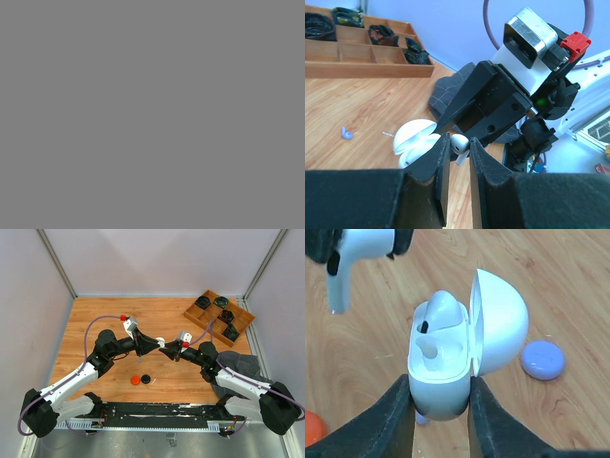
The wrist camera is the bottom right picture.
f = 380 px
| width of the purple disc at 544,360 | 49 mm |
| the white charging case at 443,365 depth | 119 mm |
